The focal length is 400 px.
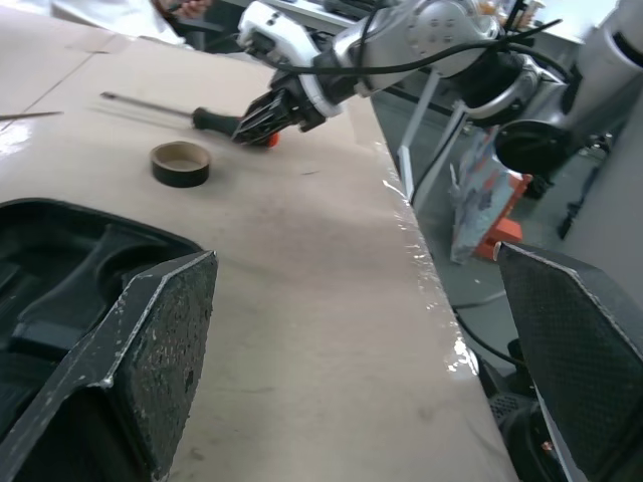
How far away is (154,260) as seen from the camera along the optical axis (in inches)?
9.81

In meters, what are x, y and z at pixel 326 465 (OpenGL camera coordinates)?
(0.003, -0.110, -0.195)

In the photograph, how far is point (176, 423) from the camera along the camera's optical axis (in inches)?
2.89

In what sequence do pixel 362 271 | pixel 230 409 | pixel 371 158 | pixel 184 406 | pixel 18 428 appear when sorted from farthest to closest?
pixel 371 158, pixel 362 271, pixel 230 409, pixel 184 406, pixel 18 428

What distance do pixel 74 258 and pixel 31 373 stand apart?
0.079 meters

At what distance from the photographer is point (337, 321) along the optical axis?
0.879 feet

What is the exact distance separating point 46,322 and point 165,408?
0.552 feet

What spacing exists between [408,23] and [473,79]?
73 mm

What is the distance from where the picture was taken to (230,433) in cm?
19.5

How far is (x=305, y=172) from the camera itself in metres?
0.405

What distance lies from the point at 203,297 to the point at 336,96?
11.78 inches

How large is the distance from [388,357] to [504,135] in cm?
22.3

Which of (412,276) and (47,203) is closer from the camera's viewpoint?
(47,203)

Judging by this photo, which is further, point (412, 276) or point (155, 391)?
point (412, 276)

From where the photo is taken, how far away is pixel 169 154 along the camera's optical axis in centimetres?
35.2

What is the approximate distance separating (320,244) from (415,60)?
0.165m

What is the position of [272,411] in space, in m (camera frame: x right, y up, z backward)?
(-0.025, -0.089, -0.210)

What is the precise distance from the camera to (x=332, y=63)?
33.5 centimetres

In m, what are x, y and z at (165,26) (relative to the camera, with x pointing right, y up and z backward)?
(-0.331, 0.464, -0.838)

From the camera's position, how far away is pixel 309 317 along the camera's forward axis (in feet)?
0.869

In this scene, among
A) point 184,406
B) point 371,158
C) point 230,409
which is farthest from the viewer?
point 371,158

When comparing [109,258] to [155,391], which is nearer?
[155,391]

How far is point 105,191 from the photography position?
1.004 ft
